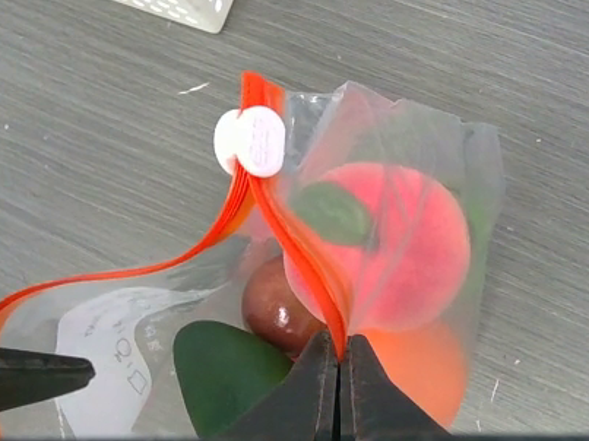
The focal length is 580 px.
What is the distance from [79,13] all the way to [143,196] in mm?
159

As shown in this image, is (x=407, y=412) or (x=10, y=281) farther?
(x=10, y=281)

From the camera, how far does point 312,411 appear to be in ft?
0.29

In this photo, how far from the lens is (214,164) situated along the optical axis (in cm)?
44.3

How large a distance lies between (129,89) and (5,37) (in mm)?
121

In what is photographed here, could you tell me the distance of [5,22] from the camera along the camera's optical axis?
503 mm

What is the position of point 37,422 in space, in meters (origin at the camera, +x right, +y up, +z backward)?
(-0.201, -0.159, -0.453)

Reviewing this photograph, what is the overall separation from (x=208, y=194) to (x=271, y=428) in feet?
1.20

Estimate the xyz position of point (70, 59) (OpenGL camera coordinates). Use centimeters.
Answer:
(-17.5, 12.6, -48.4)

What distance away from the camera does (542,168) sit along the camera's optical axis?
0.38m

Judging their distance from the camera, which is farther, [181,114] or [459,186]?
[181,114]

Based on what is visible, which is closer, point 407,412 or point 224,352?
point 407,412

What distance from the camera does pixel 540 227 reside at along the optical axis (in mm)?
380

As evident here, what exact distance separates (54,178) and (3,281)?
91 mm

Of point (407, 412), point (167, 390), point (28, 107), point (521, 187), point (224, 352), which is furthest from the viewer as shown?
point (28, 107)

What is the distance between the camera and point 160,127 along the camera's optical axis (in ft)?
1.50

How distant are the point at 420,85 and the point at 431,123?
30 mm

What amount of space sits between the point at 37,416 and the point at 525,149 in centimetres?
41.9

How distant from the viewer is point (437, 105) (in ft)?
1.34

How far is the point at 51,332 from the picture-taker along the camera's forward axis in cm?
45.6

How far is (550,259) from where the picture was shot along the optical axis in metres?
0.38

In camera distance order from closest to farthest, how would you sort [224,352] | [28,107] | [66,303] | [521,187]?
[224,352] < [521,187] < [66,303] < [28,107]

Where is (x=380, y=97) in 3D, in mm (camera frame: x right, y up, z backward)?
(63, 88, -417)
